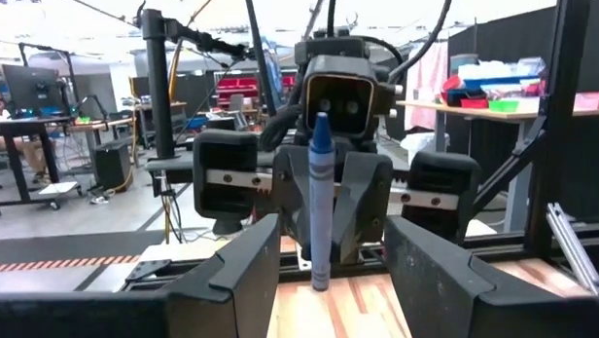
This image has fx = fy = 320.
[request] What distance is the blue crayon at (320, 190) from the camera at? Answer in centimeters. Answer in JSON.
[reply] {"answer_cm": 11.1}
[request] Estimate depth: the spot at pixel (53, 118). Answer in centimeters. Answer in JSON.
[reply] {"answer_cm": 357.8}
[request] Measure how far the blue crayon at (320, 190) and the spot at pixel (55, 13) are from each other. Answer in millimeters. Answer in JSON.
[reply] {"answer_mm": 5670}
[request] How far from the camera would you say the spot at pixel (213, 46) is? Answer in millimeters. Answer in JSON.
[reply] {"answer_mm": 983}
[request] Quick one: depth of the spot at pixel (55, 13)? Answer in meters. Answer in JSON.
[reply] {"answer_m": 4.254}
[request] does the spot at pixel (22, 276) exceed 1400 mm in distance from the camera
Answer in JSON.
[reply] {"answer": true}
